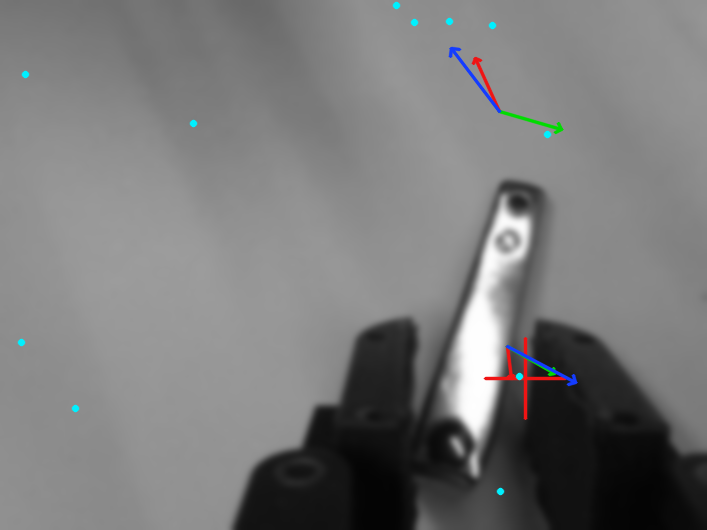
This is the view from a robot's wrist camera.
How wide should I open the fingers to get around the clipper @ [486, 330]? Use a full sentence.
The clipper @ [486, 330] is approximately 1.1 centimeters in width.
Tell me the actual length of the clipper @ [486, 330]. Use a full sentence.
The overall length of the clipper @ [486, 330] works out to 5.7 centimeters.
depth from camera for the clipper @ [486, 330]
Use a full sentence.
Measured from the camera, the clipper @ [486, 330] is 11.0 centimeters away.
